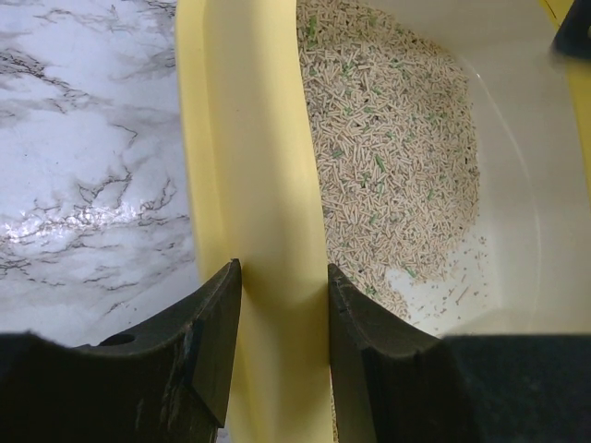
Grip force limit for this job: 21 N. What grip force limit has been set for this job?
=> 21 N
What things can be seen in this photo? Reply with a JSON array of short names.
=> ["black gripper fingers", "pale yellow container", "beige and green pellets", "marbled surface"]
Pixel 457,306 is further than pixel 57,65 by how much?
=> 93 mm.
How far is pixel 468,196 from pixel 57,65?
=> 318 mm.
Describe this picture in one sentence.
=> A black two-fingered gripper is at the rim of a pale yellow container holding beige and green pellets, with a white and grey marbled surface beside it.
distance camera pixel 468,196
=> 313 mm.
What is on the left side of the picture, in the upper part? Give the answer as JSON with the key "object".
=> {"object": "white and grey marbled surface"}
